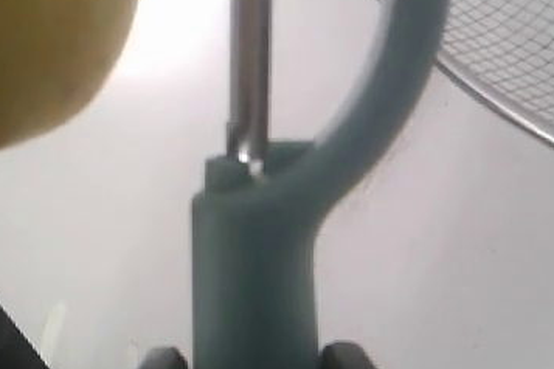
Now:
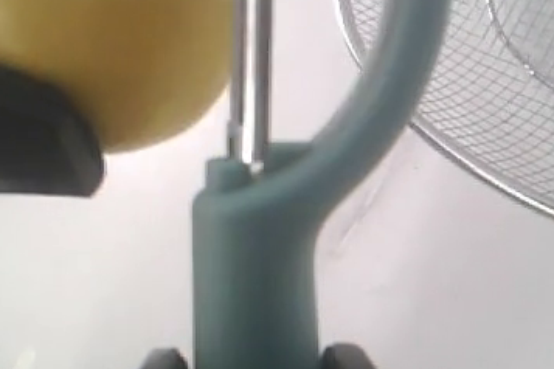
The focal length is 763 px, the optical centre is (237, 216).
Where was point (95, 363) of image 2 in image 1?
[123, 319]
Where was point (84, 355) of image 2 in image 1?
[112, 311]
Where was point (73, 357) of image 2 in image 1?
[102, 312]
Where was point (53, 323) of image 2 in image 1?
[81, 277]
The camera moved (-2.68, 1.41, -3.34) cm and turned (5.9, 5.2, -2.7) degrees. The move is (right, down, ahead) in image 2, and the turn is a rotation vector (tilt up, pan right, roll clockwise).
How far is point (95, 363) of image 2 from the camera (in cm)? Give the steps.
Same point in image 1: (123, 319)
Lens distortion: small
Corrected for the turn = (123, 319) rotated by (-5.9, -5.2, 2.7) degrees = (41, 396)
Shift in x = 41 - 95 = -54 px
Pixels from centre = 41 - 237 = -196 px
Depth = (focal length * move right - pixels from centre * move ahead) / shift = (763 * (-2.68) - (-196) * (-3.34)) / (-54) = (-2044.84 - 654.64) / (-54) = -2699.48 / (-54) = 50.0 cm
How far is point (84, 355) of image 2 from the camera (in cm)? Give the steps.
Same point in image 1: (112, 311)
Lens distortion: small
Corrected for the turn = (112, 311) rotated by (-5.9, -5.2, 2.7) degrees = (30, 387)
Shift in x = 30 - 84 = -54 px
Pixels from centre = 30 - 237 = -207 px
Depth = (focal length * move right - pixels from centre * move ahead) / shift = (763 * (-2.68) - (-207) * (-3.34)) / (-54) = (-2044.84 - 691.38) / (-54) = -2736.22 / (-54) = 50.7 cm
